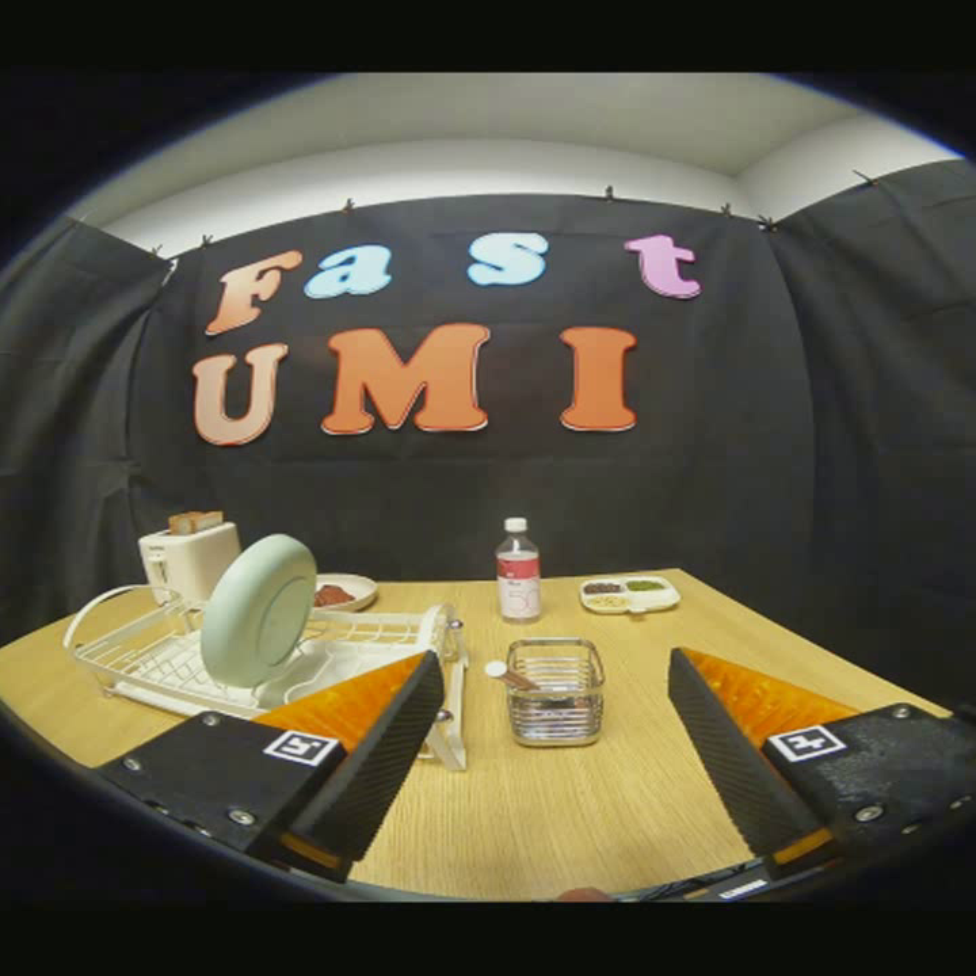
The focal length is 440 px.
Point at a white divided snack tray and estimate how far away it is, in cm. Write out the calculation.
Pixel: (628, 594)
Opposite edges: (580, 595), (678, 595)
Apparent span = 678 − 580 = 98 px
Real span ≈ 16.2 cm
Depth = focal length × real span ÷ apparent span = 440 × 16.2 ÷ 98 = 72.7 cm
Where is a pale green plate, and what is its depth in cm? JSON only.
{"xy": [258, 609], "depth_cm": 30.8}
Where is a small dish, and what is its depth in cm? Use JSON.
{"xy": [344, 591], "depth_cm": 73.9}
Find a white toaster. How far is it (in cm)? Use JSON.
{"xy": [190, 560], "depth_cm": 56.0}
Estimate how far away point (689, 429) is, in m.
0.90
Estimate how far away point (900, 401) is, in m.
0.68
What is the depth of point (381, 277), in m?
0.82
